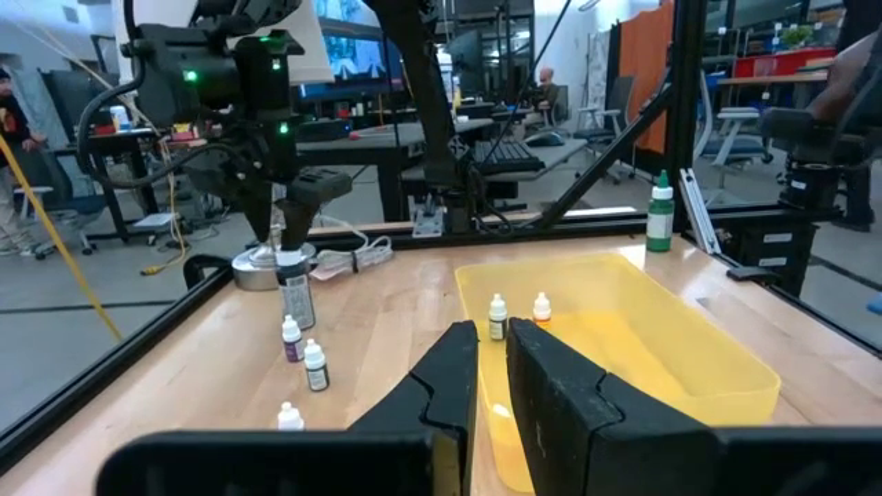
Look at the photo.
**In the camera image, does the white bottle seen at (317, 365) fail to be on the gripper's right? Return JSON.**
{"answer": "yes"}

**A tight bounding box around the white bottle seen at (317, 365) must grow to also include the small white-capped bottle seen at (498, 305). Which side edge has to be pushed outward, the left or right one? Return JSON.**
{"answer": "right"}

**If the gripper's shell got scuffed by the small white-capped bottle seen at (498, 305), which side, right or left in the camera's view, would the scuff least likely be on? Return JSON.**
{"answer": "left"}

